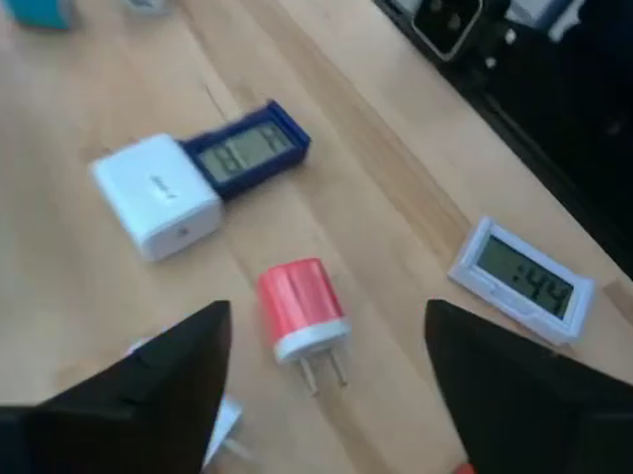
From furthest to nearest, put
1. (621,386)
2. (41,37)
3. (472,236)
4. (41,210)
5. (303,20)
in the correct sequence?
1. (303,20)
2. (41,37)
3. (472,236)
4. (41,210)
5. (621,386)

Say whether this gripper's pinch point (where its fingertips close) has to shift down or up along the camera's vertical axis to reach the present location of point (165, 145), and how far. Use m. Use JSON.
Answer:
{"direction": "up", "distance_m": 0.060}

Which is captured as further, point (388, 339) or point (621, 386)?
point (388, 339)

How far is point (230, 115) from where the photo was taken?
23.6 centimetres

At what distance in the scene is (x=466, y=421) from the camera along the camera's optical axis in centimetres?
8.9

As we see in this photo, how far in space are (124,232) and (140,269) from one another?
20 mm

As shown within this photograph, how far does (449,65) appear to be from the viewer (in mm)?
283

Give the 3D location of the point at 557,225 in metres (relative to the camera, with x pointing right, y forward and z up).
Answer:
(0.133, 0.244, 0.006)

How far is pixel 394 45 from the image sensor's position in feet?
0.969

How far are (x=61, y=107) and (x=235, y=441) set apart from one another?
0.187 metres

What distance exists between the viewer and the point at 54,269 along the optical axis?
0.573ft

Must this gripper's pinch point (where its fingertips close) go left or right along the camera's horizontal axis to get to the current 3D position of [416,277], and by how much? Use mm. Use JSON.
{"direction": "right", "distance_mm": 44}

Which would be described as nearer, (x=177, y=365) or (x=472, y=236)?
(x=177, y=365)

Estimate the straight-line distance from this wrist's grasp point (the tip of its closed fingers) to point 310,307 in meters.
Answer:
0.050

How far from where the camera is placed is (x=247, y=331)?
7.07 inches

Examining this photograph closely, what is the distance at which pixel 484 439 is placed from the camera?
0.082m

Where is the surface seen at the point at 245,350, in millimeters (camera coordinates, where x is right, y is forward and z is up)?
(-29, 176, -47)

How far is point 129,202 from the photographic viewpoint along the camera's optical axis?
6.63 inches

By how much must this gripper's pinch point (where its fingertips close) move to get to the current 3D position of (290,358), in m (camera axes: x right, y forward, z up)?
(-0.014, 0.055, -0.027)

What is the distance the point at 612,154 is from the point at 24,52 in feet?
1.964

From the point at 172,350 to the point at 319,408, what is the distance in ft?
0.368

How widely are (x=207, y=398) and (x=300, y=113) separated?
0.193 meters

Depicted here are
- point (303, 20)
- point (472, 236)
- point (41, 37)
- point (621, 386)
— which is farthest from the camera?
point (303, 20)

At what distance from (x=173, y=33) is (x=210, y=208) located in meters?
0.144

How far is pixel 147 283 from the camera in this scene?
0.590ft

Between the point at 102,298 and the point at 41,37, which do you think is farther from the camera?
the point at 41,37

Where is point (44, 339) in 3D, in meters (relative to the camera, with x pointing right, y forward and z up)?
(-0.107, 0.161, -0.040)
